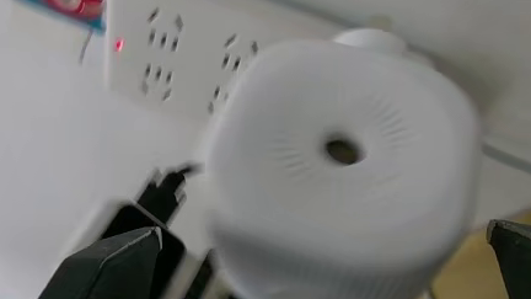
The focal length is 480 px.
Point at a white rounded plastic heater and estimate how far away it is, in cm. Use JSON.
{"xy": [342, 151], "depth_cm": 10.4}
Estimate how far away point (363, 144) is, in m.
0.101
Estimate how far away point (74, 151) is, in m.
0.401
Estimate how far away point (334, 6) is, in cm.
24.9
